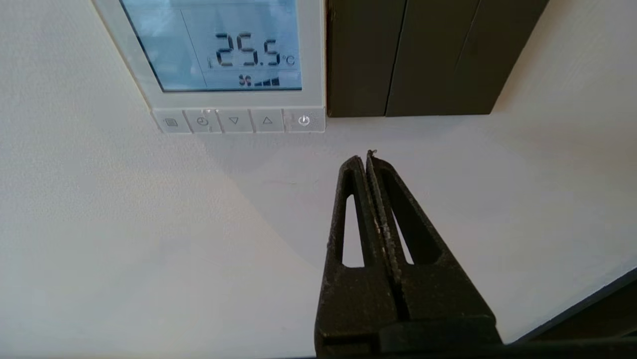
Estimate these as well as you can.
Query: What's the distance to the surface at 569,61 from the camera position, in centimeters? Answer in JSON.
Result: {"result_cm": 16.0}
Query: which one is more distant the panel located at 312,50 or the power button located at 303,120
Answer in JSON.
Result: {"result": "power button"}
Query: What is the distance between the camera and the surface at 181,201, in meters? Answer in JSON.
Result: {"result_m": 0.252}
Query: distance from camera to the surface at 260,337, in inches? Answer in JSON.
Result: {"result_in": 20.2}
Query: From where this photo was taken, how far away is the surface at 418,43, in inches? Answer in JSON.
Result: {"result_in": 5.3}
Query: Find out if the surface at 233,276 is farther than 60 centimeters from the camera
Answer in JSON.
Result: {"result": false}
